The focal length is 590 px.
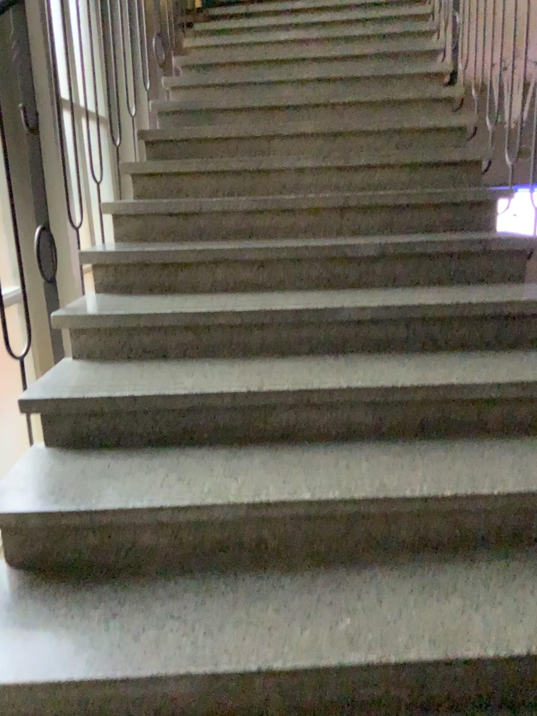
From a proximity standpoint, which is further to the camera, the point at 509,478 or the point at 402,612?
the point at 509,478

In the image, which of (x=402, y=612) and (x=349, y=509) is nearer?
(x=402, y=612)

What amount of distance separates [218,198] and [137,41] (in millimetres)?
1214

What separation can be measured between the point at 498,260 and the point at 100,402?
1.44m

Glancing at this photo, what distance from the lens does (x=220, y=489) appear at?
1.38 meters

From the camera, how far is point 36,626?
1.18 meters

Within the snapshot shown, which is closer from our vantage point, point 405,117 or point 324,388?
point 324,388

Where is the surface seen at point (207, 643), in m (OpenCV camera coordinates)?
(-0.11, 0.55, 1.11)

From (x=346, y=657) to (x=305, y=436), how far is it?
2.08 feet

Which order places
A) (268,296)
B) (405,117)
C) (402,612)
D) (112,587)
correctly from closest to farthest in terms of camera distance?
(402,612) → (112,587) → (268,296) → (405,117)

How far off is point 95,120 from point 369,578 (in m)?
2.05

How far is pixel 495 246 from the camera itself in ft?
6.85

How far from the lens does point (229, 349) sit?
186 cm

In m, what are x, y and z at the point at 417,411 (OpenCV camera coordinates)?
(0.40, 0.16, 1.59)

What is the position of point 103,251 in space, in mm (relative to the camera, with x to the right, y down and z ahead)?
(-607, -364, 2180)

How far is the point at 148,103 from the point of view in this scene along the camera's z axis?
318 centimetres

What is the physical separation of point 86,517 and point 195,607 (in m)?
0.32

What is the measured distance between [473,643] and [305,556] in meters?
0.41

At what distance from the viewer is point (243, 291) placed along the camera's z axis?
81.9 inches

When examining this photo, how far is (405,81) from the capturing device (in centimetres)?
327

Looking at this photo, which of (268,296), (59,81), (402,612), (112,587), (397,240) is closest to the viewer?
(402,612)

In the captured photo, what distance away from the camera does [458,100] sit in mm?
3061

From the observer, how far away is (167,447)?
1635 mm
